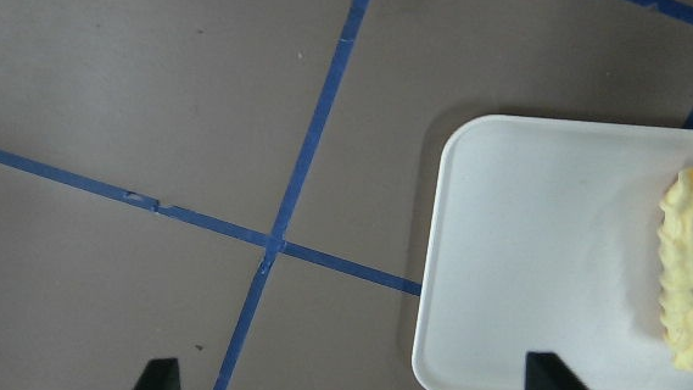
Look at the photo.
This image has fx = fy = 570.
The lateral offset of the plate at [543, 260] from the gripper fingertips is 6.2 inches to the right.
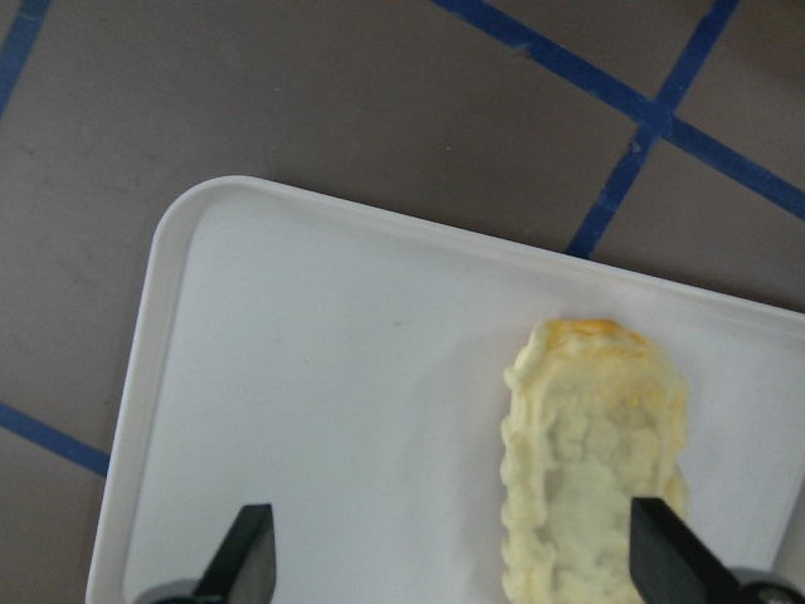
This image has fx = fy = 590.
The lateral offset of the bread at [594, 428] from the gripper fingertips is 2.3 inches to the right.
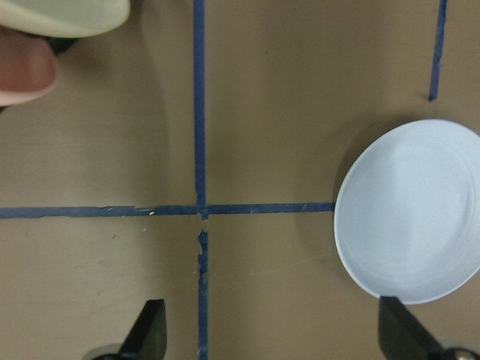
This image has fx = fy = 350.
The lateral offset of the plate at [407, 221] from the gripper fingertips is 6.7 inches to the right.
